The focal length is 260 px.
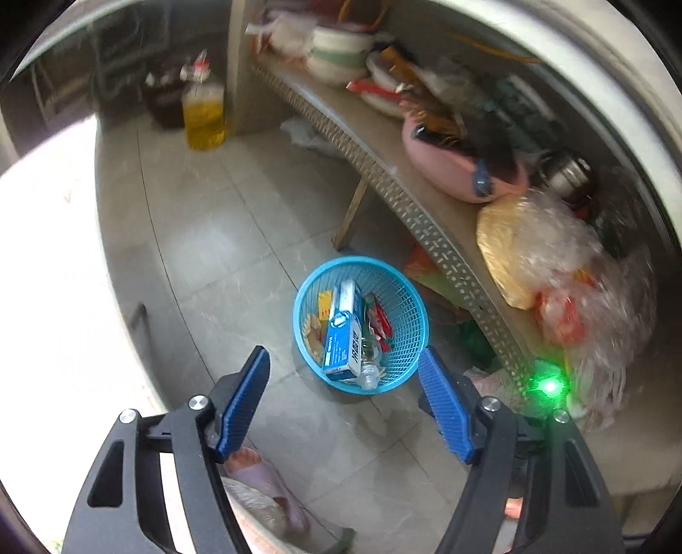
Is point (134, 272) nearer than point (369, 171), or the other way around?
point (369, 171)

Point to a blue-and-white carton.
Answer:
(343,341)

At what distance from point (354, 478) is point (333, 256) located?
0.549 meters

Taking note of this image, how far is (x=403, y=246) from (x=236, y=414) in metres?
0.732

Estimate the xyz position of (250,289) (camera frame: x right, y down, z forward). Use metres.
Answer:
(-0.215, 0.010, 0.594)

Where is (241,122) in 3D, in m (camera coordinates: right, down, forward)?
(-0.371, -0.603, 0.775)

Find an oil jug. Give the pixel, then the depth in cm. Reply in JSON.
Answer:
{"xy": [203, 113], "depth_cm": 65.8}

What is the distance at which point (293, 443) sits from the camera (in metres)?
0.461

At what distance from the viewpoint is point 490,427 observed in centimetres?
6.4

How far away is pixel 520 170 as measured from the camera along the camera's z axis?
0.377 meters

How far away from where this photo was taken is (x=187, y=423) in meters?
0.062

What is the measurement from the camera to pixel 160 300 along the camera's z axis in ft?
1.691

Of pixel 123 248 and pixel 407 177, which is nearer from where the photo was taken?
pixel 407 177

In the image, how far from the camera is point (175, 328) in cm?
50.1

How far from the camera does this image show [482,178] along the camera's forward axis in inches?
10.93

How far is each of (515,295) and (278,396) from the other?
0.491 m

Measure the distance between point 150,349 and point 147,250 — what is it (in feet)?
0.885

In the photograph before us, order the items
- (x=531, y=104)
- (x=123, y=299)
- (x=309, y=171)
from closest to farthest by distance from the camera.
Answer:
(x=531, y=104) < (x=123, y=299) < (x=309, y=171)

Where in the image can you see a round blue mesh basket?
(409, 298)

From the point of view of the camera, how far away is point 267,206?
70.7cm

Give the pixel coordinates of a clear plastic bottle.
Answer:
(369, 375)
